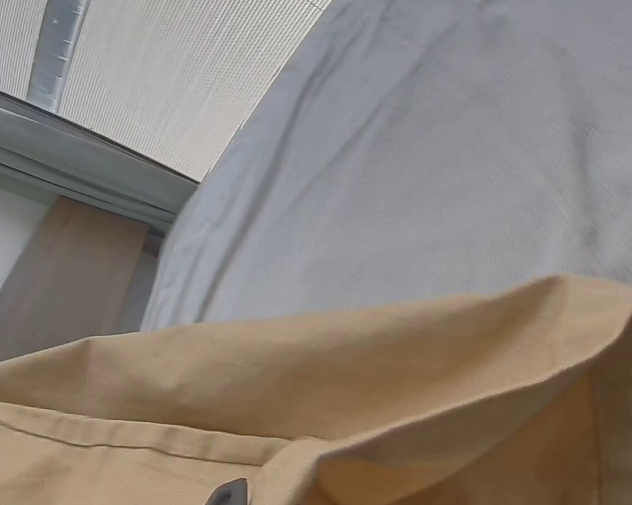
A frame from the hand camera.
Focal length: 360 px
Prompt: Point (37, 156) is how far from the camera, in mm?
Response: 1005 millimeters

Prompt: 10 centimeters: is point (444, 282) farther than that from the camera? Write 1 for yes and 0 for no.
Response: 1

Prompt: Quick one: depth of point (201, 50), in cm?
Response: 102.9 centimeters

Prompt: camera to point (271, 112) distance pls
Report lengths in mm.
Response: 793 millimeters

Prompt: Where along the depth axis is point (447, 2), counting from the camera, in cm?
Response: 35.0 centimeters

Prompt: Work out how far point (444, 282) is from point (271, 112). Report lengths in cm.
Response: 68.4 centimeters

